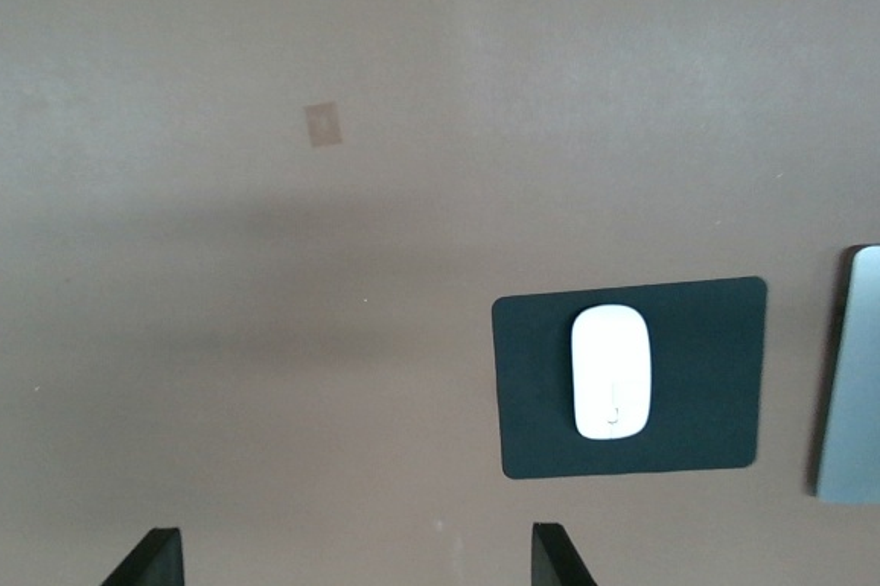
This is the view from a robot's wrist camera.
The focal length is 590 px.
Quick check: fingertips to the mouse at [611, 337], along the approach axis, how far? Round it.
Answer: I'd say 29cm.
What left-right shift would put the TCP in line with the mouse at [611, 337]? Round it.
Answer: Should be 17cm to the right.
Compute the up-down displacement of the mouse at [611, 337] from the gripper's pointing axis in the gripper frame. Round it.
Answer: Should be 2cm up.
